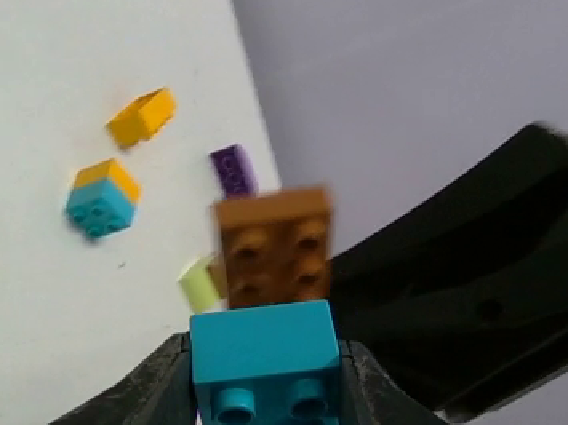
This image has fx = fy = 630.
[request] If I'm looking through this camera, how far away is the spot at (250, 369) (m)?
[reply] 0.130 meters
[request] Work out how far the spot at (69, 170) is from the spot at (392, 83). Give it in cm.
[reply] 51.5 centimeters
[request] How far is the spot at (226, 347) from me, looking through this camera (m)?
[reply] 0.134 meters
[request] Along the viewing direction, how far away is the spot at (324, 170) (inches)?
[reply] 34.1 inches
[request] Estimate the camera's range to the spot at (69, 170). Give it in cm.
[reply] 43.6 centimeters
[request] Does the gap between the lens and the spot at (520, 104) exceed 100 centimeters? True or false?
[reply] false
